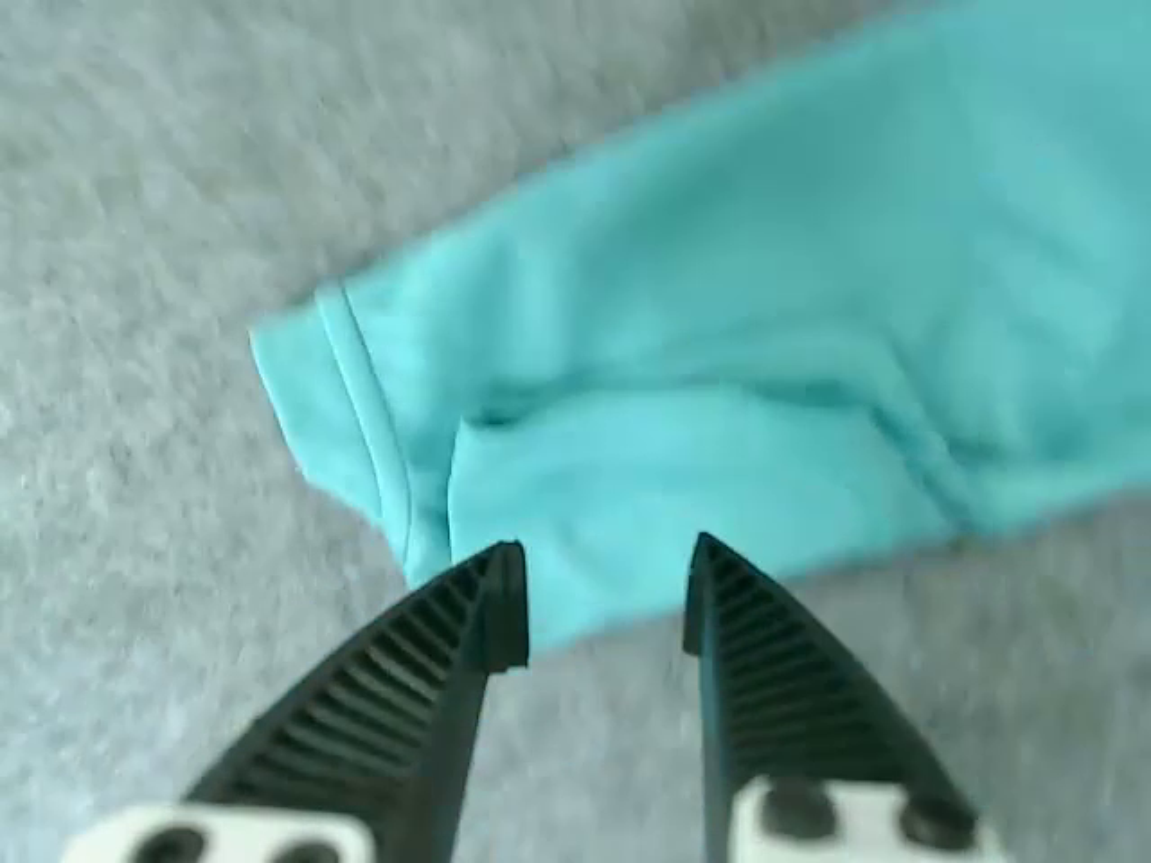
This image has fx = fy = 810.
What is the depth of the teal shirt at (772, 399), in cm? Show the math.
Real size ≈ 12.5 cm
Edge pixels: (680, 110), (825, 564)
Size in the image = √((825 − 680)² + (564 − 110)²) = 477 px
Depth = focal length × real size ÷ size in the image = 810 × 12.5 ÷ 477 = 21.2 cm
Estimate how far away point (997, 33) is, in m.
0.212
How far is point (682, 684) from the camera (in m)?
0.237
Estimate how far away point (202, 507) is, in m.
0.246
